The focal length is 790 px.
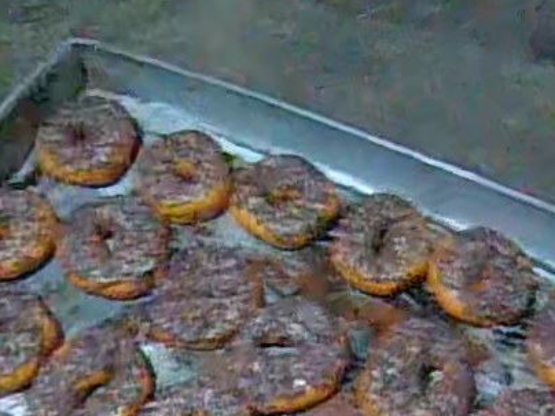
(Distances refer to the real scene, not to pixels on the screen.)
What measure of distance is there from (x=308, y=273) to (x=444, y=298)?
0.417 feet

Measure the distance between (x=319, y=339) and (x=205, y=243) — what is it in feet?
0.48

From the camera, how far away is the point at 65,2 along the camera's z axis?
0.90 meters

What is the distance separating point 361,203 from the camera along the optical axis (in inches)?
30.01

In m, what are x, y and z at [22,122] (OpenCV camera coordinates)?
(-0.258, -0.087, 0.840)

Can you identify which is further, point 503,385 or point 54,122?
point 54,122

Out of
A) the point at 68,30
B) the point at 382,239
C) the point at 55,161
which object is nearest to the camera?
the point at 382,239

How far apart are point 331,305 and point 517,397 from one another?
0.594ft

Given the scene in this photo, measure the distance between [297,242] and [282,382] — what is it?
142mm

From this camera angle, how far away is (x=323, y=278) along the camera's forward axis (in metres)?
0.72

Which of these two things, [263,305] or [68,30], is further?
[68,30]

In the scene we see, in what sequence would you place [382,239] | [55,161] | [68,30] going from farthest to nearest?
[68,30]
[55,161]
[382,239]

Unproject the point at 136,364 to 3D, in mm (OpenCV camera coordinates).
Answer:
(-121, 136, 699)

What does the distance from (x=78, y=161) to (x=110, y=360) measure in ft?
0.70

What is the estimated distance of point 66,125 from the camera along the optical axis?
0.84 meters

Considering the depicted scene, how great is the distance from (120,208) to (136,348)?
14.3 centimetres

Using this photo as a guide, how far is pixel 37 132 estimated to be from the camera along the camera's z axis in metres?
0.84

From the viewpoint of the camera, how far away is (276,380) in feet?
2.18

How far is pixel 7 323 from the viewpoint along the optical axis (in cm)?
72.6

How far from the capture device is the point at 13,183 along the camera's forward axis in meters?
0.80

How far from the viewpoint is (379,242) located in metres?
0.73

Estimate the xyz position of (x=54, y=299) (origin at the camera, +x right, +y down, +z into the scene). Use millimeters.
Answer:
(-200, 84, 738)
